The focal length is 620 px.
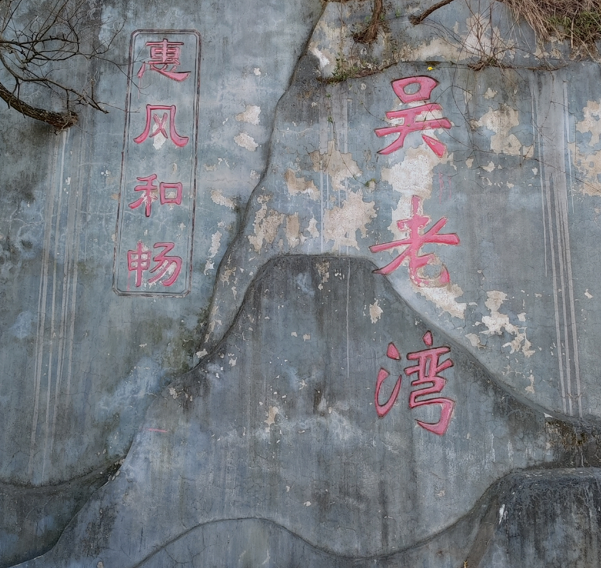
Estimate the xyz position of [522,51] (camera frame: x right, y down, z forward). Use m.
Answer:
(1.22, -1.28, 3.36)

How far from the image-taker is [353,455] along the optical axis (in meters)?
3.01

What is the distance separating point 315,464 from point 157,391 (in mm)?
857

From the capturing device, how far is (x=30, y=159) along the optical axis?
134 inches

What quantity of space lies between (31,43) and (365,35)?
171 centimetres

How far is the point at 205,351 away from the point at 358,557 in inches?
48.0

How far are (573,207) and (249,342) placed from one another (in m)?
1.82

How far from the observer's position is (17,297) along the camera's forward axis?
3264 millimetres

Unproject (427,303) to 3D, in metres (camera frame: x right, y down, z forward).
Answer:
(0.64, 0.10, 3.14)

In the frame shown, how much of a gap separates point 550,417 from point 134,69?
2.84 meters

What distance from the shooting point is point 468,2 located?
339 centimetres

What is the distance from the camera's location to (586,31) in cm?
340

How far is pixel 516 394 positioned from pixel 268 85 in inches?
81.3

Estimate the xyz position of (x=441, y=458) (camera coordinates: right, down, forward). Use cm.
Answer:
(68, 84, 299)

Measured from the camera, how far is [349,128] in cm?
332

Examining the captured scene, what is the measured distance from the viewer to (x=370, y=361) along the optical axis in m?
3.09

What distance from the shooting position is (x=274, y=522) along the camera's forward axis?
2.96 m

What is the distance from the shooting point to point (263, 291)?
10.4 ft
